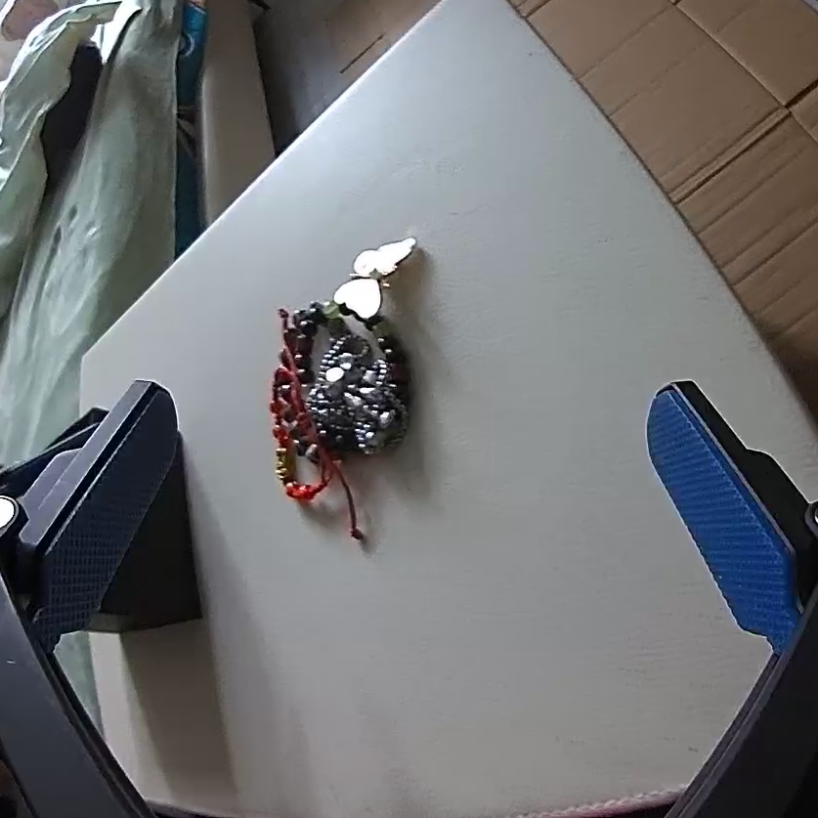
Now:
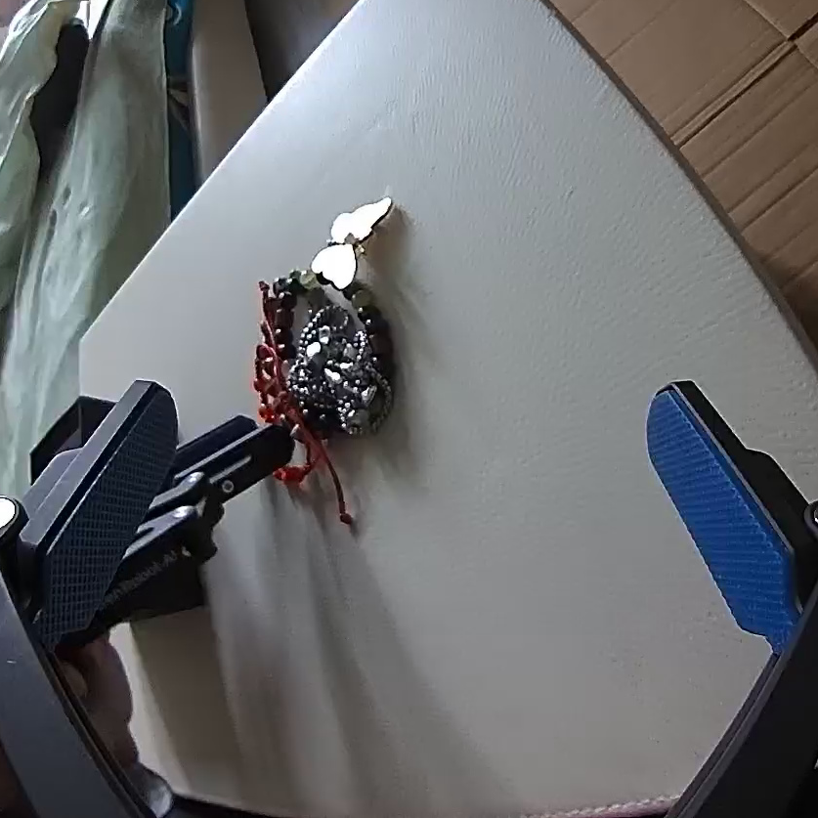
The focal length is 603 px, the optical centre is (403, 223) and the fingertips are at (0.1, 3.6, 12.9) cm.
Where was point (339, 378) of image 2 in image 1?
[359, 401]
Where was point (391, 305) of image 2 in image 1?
[411, 338]
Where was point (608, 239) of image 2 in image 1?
[615, 284]
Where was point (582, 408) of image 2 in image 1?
[589, 436]
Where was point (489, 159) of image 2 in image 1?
[508, 207]
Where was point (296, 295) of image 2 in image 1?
[317, 324]
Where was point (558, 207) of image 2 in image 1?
[571, 253]
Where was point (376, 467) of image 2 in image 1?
[389, 487]
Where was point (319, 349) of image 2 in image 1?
[339, 374]
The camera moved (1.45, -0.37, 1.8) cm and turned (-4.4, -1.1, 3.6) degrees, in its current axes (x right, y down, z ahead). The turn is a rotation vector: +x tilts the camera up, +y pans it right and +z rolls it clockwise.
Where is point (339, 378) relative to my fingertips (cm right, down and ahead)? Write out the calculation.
Match in image 1: (359, 401)
Lens distortion: small
Corrected for the turn = (359, 401) rotated by (4.4, 1.1, -3.6) degrees = (381, 354)
Parallax in x = 381 − 339 = 42 px
Pixels from centre = 381 − 403 = -22 px
Depth = (focal length × move right − pixels from centre × move ahead) ÷ parallax = (603 × 1.45 − (-22) × 1.8) ÷ 42 = (874.35 − (-39.6)) ÷ 42 = 913.95 ÷ 42 = 21.8 cm
Right of the camera ≈ -2.4 cm
Down from the camera ≈ 5.8 cm
Offset = (right, down, depth) − fingertips = (-2.4, 5.8, 21.8) − (0.1, 3.6, 12.9) = (-2.5, 2.2, 8.9) cm
If I closed now, would that point be between the fingertips? no
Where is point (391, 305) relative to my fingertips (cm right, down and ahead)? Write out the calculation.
Match in image 1: (411, 338)
Lens distortion: small
Corrected for the turn = (411, 338) rotated by (4.4, 1.1, -3.6) degrees = (428, 290)
Parallax in x = 428 − 391 = 37 px
Pixels from centre = 428 − 403 = 25 px
Depth = (focal length × move right − pixels from centre × move ahead) ÷ parallax = (603 × 1.45 − 25 × 1.8) ÷ 37 = (874.35 − 45) ÷ 37 = 829.35 ÷ 37 = 22.4 cm
Right of the camera = (x − centre x) × depth ÷ focal length = (391 − 403) × 22.4 ÷ 603 = -0.4 cm
Down from the camera = (y − centre y) × depth ÷ focal length = (305 − 223) × 22.4 ÷ 603 = 3.0 cm
Offset = (right, down, depth) − fingertips = (-0.4, 3.0, 22.4) − (0.1, 3.6, 12.9) = (-0.5, -0.6, 9.5) cm
If I closed now, would that point be between the fingertips? no
